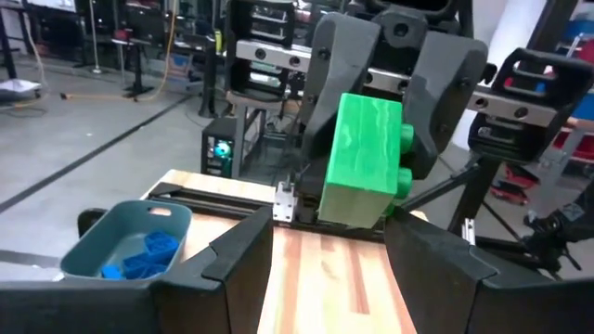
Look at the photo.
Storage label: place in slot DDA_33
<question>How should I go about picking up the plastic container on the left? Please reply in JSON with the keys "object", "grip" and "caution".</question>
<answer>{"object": "plastic container", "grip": "hold it by the rim or the handle slot", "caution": "keep it level so the things inside don't spill"}</answer>
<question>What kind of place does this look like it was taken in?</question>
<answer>It looks like a robotics lab or workshop with a concrete-like grey floor and equipment all around.</answer>
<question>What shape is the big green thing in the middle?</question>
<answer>It is a rectangular block with round pegs sticking out of one side.</answer>
<question>Would the green block located at (362, 158) go between two walls 50 mm apart?</question>
<answer>Yes</answer>
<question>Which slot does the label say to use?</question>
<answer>Slot DDA_33</answer>
<question>real length of the green block located at (362, 158)? (Unit: millimeters)</question>
<answer>43 mm</answer>
